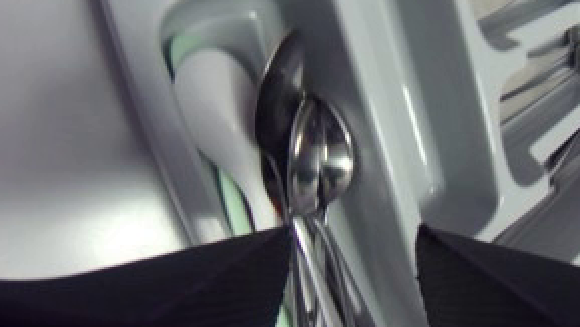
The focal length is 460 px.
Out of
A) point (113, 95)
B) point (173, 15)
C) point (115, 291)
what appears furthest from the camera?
point (113, 95)

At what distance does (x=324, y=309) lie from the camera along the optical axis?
19.0cm

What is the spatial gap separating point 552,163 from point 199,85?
0.23 metres

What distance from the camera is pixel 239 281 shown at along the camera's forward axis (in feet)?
0.33

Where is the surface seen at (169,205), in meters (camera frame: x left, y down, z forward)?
(0.044, 0.016, 0.162)

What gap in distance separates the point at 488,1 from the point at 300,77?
0.14 metres

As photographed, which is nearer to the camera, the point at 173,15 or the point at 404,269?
the point at 173,15

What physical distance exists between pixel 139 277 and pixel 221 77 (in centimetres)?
8.0

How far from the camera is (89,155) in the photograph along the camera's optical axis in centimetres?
14.7

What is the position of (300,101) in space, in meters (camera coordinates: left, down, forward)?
(-0.003, -0.021, 0.153)

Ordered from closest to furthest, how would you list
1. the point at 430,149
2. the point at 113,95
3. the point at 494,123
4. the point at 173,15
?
1. the point at 173,15
2. the point at 113,95
3. the point at 494,123
4. the point at 430,149

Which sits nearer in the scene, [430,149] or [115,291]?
[115,291]

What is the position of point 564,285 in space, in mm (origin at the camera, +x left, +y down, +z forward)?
(-47, 23, 67)

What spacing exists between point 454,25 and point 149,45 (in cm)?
11.3

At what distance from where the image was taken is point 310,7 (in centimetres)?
14.6

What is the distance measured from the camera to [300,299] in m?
0.18

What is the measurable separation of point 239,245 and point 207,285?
0.03 meters

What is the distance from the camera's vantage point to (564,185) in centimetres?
26.7

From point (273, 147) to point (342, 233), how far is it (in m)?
0.06

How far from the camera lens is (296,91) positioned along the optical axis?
0.15 m

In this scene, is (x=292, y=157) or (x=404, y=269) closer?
(x=292, y=157)

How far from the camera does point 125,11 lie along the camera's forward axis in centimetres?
11.7

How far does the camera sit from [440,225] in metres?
0.19
